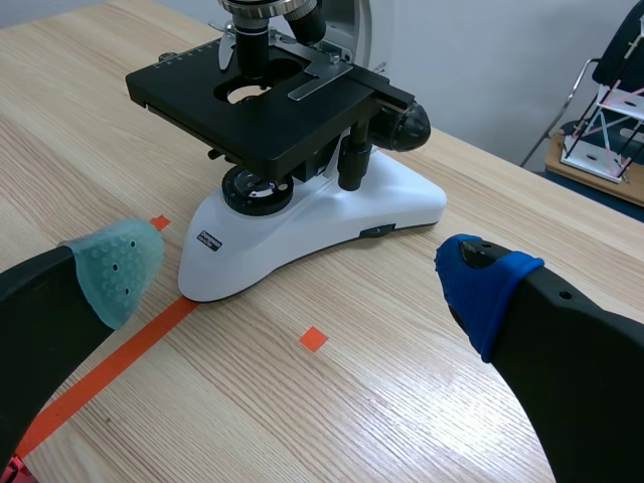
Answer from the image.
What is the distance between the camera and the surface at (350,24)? 322 mm.
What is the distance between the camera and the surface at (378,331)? 368 mm.
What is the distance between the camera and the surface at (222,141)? 240 mm.
